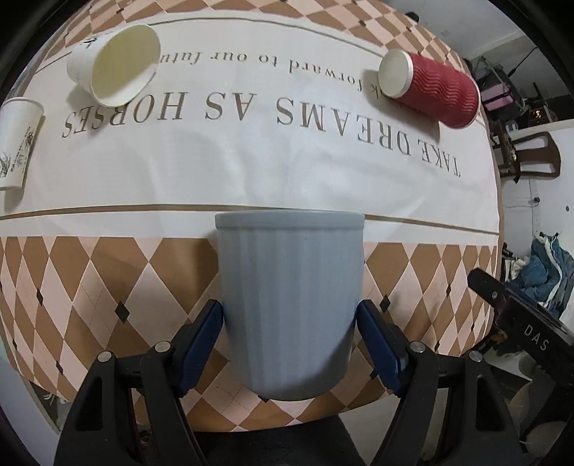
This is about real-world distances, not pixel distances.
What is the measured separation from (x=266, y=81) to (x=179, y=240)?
0.153m

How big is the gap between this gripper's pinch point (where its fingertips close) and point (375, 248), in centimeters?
10.4

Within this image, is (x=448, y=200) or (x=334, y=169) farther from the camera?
(x=448, y=200)

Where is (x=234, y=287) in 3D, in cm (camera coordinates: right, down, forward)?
(-2.5, 2.0, 9.6)

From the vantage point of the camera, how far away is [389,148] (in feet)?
0.630

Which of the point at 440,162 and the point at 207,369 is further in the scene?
the point at 440,162

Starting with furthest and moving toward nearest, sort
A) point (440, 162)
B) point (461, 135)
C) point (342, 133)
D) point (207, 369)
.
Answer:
point (461, 135) → point (440, 162) → point (342, 133) → point (207, 369)

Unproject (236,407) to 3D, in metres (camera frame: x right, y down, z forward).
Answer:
(-0.049, 0.153, 0.160)

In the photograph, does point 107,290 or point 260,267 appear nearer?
point 260,267

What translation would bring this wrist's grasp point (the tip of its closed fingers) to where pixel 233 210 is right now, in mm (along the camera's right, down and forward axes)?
(-40, -59, 25)

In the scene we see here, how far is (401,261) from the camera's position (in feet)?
0.658

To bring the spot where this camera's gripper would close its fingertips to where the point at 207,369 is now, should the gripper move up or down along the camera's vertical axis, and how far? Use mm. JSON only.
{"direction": "down", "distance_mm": 71}

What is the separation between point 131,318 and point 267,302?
131 millimetres

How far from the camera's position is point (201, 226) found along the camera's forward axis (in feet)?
0.494

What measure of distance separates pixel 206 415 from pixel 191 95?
290mm

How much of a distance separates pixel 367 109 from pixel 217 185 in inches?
6.49

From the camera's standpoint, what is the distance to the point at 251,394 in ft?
0.539

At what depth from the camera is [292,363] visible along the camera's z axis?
0.091 m

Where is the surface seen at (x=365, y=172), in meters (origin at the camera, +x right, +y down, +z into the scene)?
(0.069, -0.065, 0.184)

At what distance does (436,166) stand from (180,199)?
0.274 meters

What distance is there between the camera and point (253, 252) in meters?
0.088

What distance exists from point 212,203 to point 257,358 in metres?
0.109

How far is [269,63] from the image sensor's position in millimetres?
155

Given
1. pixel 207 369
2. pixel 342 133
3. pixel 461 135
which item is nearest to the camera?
pixel 207 369

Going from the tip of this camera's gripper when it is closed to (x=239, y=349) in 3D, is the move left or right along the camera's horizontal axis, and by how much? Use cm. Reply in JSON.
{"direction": "left", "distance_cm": 2.4}

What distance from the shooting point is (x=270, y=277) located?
88 millimetres

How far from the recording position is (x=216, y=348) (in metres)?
0.156
